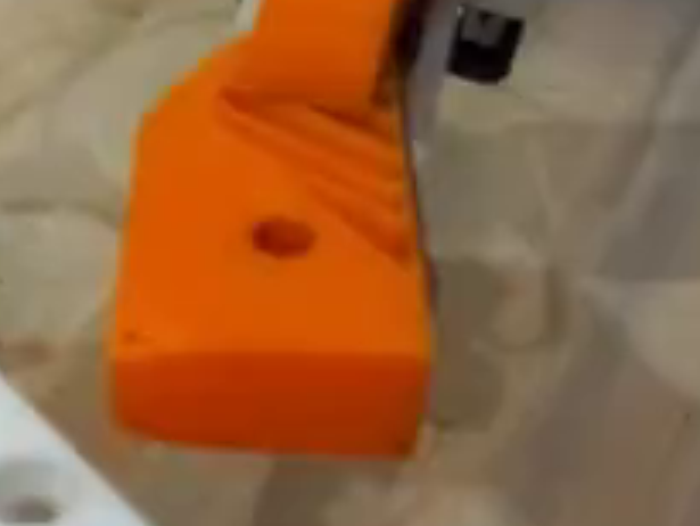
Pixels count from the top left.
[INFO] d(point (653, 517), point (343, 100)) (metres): 0.23
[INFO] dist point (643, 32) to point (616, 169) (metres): 0.11
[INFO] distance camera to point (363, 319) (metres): 0.15
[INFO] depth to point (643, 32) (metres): 0.58
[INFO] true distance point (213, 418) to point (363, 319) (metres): 0.02
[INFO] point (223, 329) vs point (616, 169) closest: point (223, 329)
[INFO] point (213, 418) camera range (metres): 0.15
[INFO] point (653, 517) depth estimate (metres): 0.37
